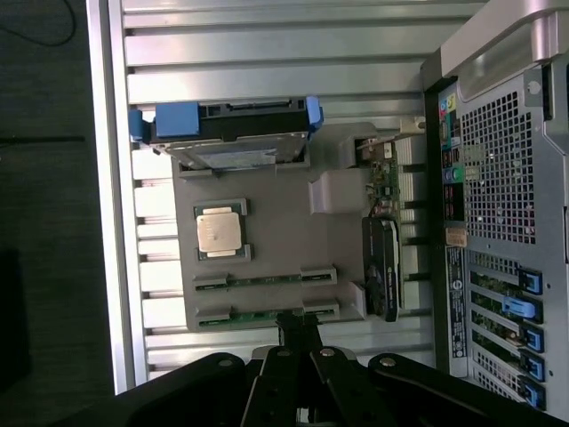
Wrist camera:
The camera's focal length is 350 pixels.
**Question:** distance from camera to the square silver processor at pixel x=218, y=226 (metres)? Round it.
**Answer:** It's about 0.35 m away.

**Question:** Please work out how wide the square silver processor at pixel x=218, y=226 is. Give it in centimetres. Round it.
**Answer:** Somewhere near 4 cm.

